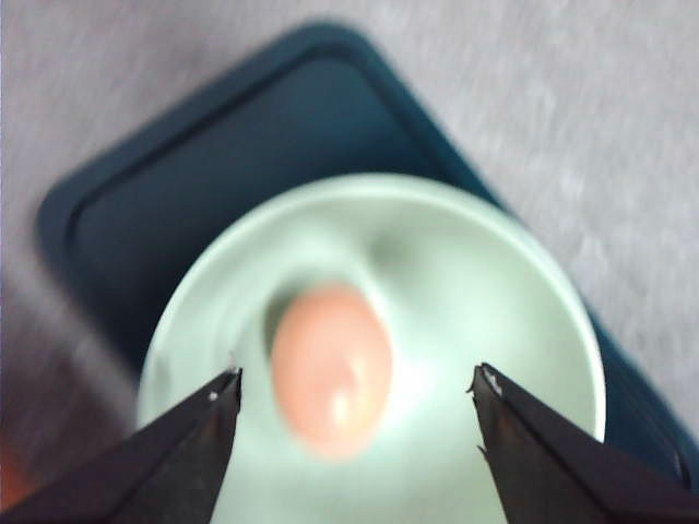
1. Give me the range from the camera to the spot at (464, 464).
About 18.7 centimetres
2. Give me the range from the camera to the spot at (80, 226).
About 20.5 centimetres
3. What is the depth value of the spot at (298, 152)?
About 21.4 centimetres
4. What is the direct line distance between the spot at (653, 239) and the spot at (98, 239)?
About 23.9 centimetres
